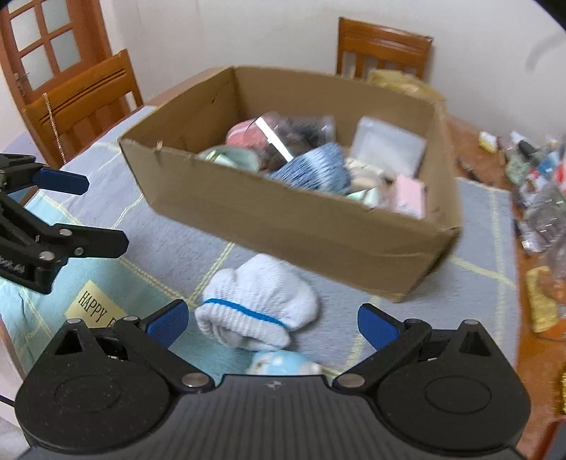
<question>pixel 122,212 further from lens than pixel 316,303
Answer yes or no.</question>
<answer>yes</answer>
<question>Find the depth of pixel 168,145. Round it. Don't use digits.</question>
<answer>twenty-six centimetres</answer>
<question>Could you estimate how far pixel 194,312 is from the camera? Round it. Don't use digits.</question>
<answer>twenty centimetres</answer>
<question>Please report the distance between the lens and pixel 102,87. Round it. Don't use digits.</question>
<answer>fifty-six centimetres</answer>
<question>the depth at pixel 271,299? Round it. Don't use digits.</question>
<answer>seventeen centimetres</answer>
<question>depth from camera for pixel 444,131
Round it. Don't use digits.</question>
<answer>eighteen centimetres</answer>
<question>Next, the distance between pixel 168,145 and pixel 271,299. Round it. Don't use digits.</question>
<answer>twenty centimetres</answer>
